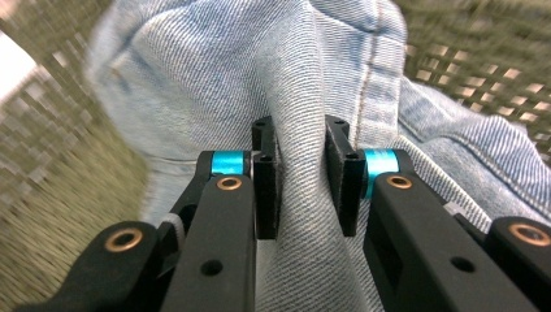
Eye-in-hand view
Relative to the camera, is the surface at (61,182) nearer than the surface at (476,86)? (yes/no)
No
Let me know the depth of the surface at (537,39).
About 127 mm
What's the camera's distance to the surface at (397,69)?
About 155 mm
Give an estimate of the distance between the surface at (397,69) and the surface at (537,39).
About 59 mm
distance the surface at (39,129) and the surface at (476,86)
About 313 mm
